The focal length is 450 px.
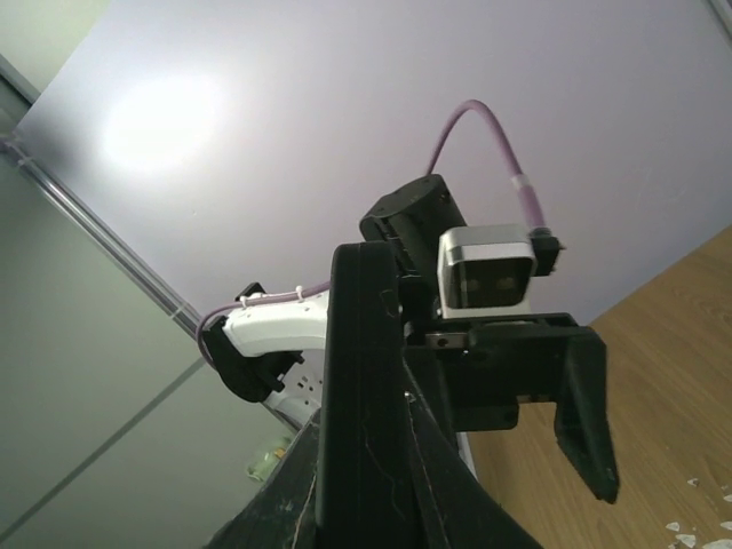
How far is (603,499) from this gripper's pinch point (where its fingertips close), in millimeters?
165

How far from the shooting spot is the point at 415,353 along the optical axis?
0.242m

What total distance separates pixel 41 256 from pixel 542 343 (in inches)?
38.39

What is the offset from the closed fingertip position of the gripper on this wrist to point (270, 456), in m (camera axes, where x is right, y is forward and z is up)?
(-0.196, 0.801, -0.330)

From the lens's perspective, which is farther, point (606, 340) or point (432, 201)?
point (606, 340)

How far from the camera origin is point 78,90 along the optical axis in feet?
2.530

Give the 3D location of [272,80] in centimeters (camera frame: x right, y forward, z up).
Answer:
(-16.0, 74.7, 32.8)

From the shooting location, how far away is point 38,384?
0.964 metres

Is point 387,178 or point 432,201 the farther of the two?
point 387,178

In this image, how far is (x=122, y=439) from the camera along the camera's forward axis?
1.009m

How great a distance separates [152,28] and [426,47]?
0.452 meters

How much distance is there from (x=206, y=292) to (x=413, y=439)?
873mm

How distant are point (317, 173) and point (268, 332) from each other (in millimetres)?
393

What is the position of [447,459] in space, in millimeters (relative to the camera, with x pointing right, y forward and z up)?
(12, 67, -27)

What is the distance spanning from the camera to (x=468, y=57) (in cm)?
71.9

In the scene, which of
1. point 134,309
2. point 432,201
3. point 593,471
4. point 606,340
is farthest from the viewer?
point 134,309

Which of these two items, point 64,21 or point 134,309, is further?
point 134,309

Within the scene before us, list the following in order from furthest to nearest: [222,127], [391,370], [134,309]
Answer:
[134,309], [222,127], [391,370]

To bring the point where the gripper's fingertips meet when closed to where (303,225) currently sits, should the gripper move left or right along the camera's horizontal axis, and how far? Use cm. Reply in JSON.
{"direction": "left", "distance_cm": 11.8}

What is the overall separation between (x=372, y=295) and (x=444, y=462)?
0.034 m

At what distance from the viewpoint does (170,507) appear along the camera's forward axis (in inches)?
41.76

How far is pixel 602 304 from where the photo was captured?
32.61 inches

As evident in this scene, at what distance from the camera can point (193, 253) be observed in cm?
85.5

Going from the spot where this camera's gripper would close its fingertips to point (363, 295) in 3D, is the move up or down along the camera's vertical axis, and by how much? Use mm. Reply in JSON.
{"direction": "up", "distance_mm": 29}

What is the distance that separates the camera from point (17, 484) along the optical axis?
1049mm

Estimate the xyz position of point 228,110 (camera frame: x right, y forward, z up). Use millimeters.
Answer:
(-240, 767, 285)

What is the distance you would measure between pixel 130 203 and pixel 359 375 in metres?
0.889
